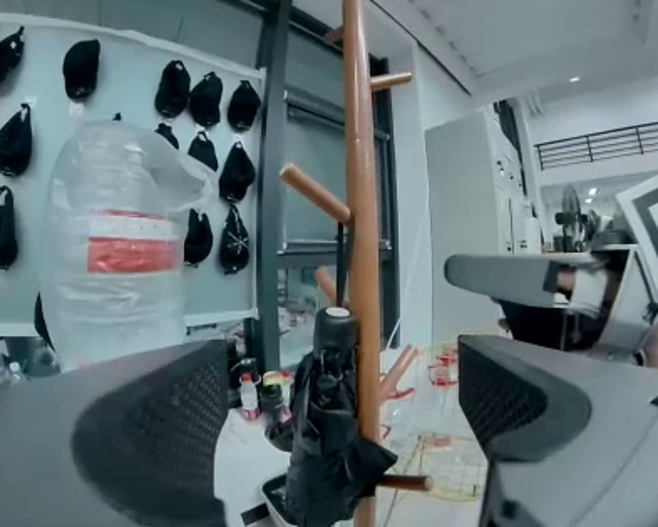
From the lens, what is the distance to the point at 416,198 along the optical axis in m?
1.531

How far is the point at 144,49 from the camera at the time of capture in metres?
0.729

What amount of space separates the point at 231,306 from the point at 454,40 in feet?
8.766

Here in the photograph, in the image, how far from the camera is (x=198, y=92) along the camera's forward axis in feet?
2.862

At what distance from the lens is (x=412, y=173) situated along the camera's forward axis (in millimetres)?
1529

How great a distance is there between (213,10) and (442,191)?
5.646 ft

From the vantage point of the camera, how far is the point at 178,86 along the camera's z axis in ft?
2.687

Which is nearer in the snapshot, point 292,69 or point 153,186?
point 153,186

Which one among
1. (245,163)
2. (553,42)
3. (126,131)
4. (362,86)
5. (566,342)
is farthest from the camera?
(553,42)

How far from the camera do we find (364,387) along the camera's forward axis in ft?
0.880

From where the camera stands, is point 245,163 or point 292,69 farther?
point 292,69

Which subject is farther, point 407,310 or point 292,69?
point 407,310

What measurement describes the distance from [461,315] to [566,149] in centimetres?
706.7

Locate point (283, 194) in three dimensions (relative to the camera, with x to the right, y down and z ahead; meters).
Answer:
(-0.226, -0.333, 1.202)

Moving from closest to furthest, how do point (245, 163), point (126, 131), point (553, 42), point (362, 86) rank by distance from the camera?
point (362, 86)
point (126, 131)
point (245, 163)
point (553, 42)

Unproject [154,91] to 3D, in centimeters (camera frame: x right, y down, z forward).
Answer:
(-76.0, -68.6, 80.3)

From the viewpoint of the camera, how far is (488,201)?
1176 millimetres

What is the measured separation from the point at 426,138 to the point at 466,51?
1.344 metres

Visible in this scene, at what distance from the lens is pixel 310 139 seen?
1.275 metres

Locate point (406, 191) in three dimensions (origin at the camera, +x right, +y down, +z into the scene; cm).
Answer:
(51.7, -47.7, 159.0)

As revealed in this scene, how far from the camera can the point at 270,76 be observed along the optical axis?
101.7 cm

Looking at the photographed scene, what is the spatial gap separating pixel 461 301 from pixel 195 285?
1375 mm

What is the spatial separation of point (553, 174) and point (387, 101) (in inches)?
259.09
